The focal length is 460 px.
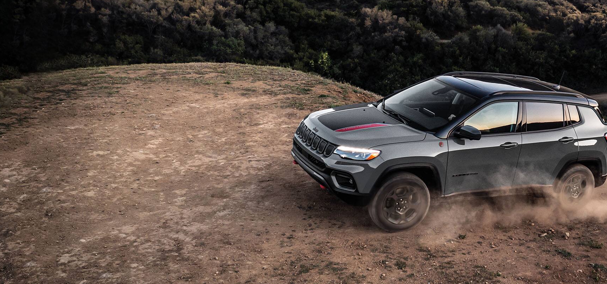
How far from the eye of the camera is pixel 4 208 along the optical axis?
647cm

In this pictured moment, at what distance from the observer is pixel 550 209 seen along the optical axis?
721 centimetres

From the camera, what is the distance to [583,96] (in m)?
6.89

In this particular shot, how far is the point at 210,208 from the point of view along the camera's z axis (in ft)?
22.2

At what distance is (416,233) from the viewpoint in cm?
624

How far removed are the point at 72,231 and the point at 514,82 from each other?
6.63 meters

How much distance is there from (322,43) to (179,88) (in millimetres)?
33825

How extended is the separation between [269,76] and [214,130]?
7.15 meters

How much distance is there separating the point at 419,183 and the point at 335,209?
146 centimetres

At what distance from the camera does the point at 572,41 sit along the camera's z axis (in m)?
44.5

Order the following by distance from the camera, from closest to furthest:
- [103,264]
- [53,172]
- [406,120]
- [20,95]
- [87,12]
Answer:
1. [103,264]
2. [406,120]
3. [53,172]
4. [20,95]
5. [87,12]

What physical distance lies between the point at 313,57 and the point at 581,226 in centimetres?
3861

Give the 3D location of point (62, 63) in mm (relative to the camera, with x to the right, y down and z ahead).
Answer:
(-15048, -4924, 28592)

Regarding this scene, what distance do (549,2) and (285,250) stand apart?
57690 millimetres

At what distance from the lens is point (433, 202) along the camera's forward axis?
20.3 ft

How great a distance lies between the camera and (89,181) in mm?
7584

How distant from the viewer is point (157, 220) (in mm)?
6366

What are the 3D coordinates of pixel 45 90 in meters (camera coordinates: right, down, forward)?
(-7.77, -1.56, 13.79)

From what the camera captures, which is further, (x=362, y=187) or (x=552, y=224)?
(x=552, y=224)

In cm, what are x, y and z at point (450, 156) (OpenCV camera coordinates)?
(192, 19, 600)

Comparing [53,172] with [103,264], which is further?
[53,172]

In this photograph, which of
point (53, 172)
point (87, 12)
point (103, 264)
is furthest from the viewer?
point (87, 12)

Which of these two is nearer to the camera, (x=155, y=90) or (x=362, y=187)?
(x=362, y=187)
